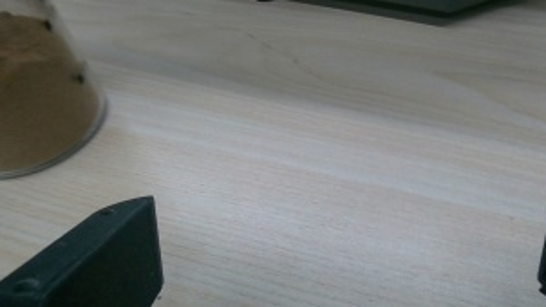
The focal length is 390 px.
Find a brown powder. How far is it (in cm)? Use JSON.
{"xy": [15, 105], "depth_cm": 17.7}
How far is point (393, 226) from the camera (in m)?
0.175
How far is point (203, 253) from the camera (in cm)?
16.9
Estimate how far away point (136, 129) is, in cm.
21.8
